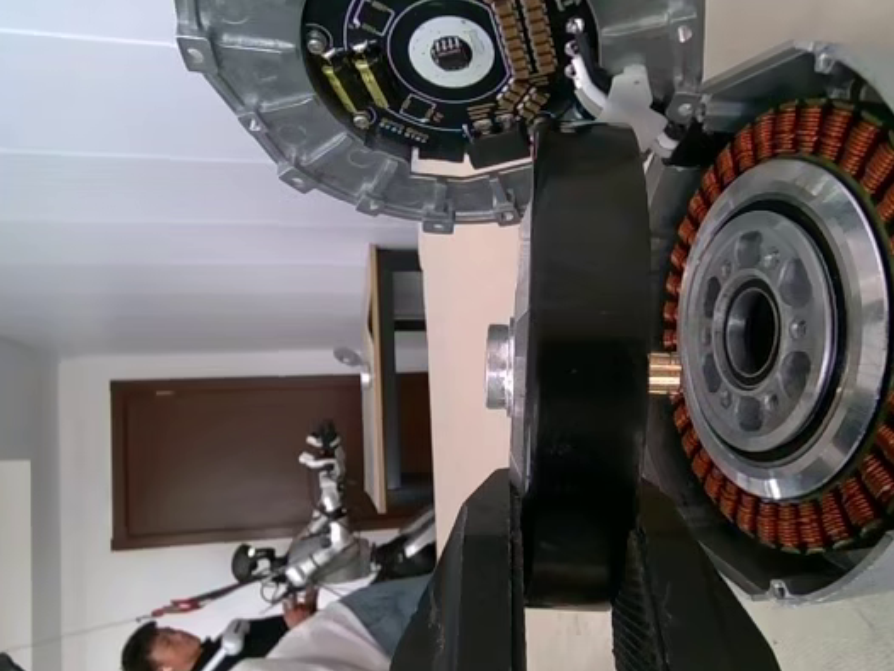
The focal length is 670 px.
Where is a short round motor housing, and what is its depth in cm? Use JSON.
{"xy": [845, 449], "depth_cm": 10.1}
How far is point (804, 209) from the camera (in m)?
0.106
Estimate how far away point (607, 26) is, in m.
0.115
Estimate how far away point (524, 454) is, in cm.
8.0
